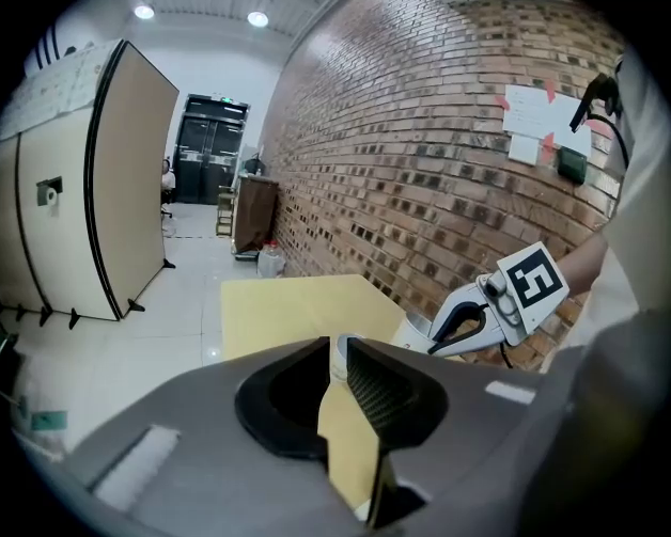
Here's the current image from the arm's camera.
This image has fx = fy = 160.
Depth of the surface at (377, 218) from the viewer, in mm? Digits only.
716
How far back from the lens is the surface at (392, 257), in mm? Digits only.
664
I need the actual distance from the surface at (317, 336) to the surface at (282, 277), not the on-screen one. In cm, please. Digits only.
140
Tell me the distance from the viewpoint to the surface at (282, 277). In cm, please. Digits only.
169
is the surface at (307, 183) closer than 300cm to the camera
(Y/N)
Y
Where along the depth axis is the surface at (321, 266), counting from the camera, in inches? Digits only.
44
